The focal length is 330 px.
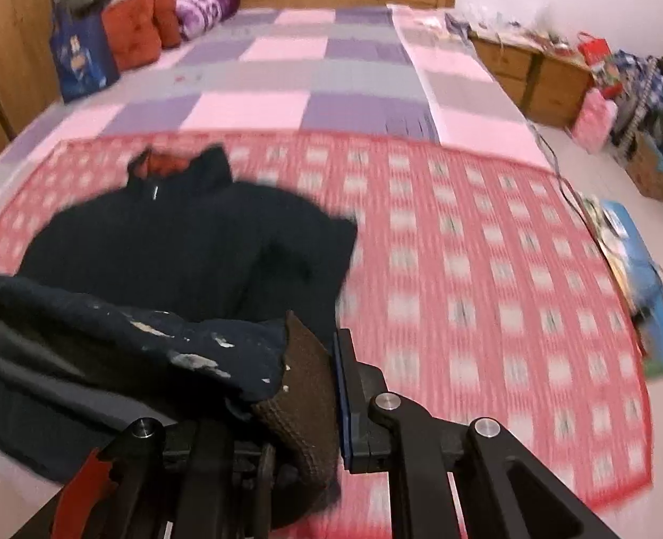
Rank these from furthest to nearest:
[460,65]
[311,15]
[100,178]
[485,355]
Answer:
[311,15] → [460,65] → [100,178] → [485,355]

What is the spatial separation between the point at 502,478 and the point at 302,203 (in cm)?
46.8

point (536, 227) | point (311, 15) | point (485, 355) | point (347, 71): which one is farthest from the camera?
point (311, 15)

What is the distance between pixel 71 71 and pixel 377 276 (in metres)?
1.44

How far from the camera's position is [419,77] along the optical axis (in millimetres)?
889

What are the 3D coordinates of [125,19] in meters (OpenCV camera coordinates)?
(-0.960, -1.154, 0.932)

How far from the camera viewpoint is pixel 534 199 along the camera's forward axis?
574mm

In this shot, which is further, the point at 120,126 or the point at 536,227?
the point at 120,126

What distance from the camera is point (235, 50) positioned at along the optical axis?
1.07 meters

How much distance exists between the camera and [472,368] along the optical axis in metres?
0.37

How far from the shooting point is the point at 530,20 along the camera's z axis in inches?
50.34

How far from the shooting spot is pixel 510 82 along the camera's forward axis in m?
1.48

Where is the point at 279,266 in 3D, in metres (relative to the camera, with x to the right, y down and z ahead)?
(-0.070, -0.004, 0.428)

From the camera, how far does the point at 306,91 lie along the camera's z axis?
0.80m

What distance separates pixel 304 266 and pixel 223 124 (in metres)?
0.50

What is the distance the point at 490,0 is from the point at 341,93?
1521mm

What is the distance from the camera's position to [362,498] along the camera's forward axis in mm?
288

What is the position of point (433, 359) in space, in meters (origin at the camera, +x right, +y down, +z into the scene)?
(0.128, 0.114, 0.382)

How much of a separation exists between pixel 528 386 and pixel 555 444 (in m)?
0.10

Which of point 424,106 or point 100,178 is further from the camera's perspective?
point 424,106

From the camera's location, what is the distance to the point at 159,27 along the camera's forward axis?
41.19 inches

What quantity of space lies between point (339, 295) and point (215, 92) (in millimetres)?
771

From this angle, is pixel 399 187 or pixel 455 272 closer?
pixel 455 272
